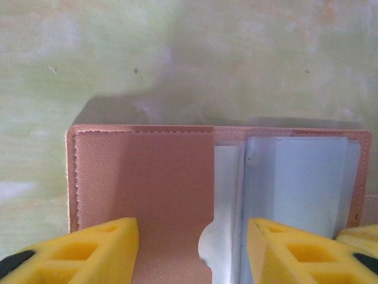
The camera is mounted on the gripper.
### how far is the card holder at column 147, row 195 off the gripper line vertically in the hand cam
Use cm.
0.8 centimeters up.

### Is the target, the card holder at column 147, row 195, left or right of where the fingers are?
Left.

